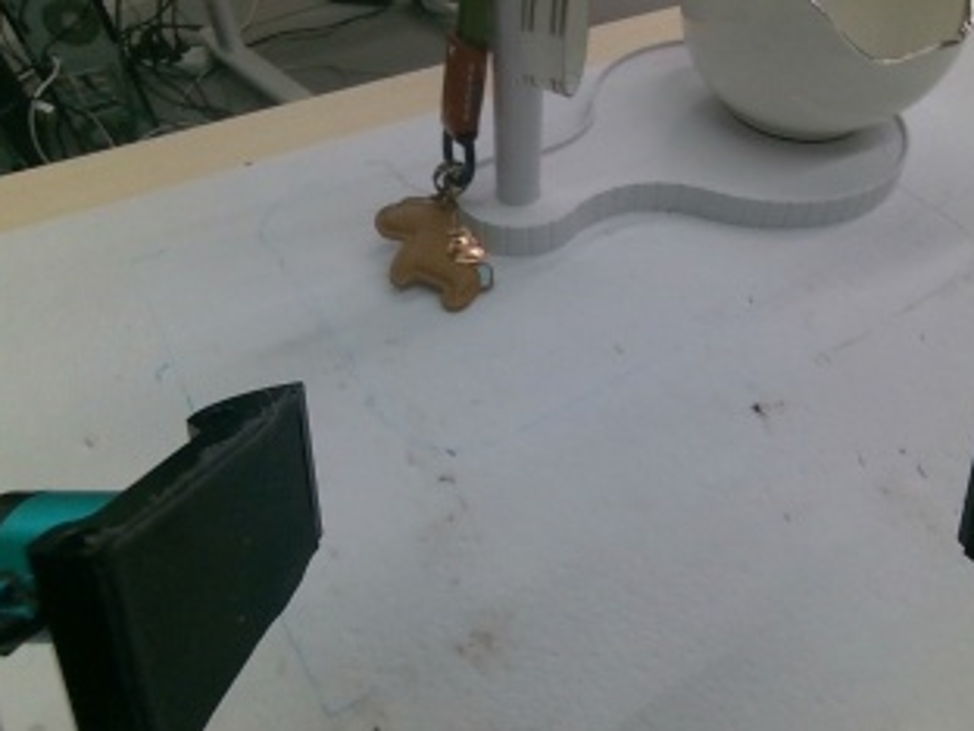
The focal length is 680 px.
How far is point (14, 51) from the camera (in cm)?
128.0
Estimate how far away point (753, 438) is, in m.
0.237
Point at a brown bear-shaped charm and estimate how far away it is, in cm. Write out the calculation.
Position in the image: (441, 257)
Edges: (390, 272), (471, 237)
Apparent size = √((471 − 390)² + (272 − 237)²) = 88 px
Actual size ≈ 3.6 cm
Distance = focal length × actual size ÷ apparent size = 680 × 3.6 ÷ 88 = 27.8 cm
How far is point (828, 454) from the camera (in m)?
0.235
